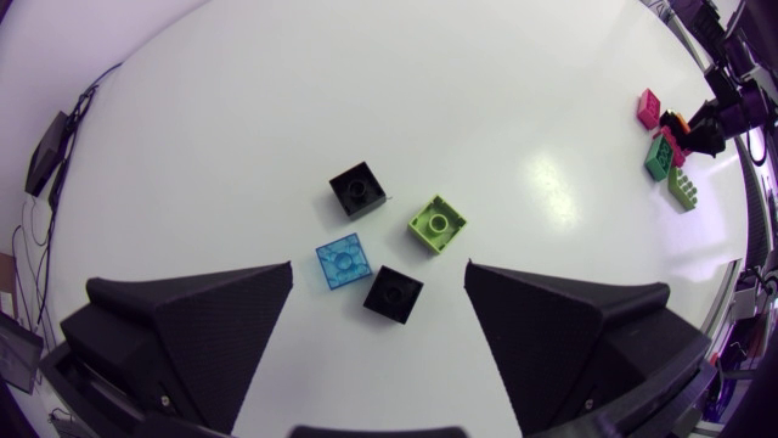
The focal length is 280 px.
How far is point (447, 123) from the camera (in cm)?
23.9
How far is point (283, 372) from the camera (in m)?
0.182
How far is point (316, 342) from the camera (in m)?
0.189
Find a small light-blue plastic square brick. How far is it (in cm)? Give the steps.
Pixel: (344, 260)
Endpoints: (322, 270), (364, 253)
Size in the image = sqrt((364 - 322)^2 + (270 - 253)^2) = 45 px
Actual size ≈ 3.2 cm
Distance = focal length * actual size / size in the image = 280 * 3.2 / 45 = 19.9 cm
